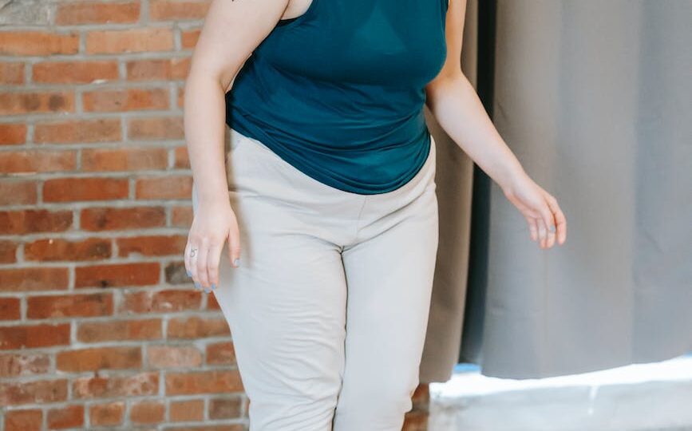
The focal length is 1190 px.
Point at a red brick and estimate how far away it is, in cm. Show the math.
Position in the image: (129, 41)
Edges: (86, 42), (172, 38)
Apparent size = sqrt((172 - 86)^2 + (42 - 38)^2) = 86 px
Real size: about 20.0 cm
Distance = focal length * real size / apparent size = 1190 * 20.0 / 86 = 276.7 cm
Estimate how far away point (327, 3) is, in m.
2.069
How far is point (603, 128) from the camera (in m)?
2.882
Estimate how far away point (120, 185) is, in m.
2.815
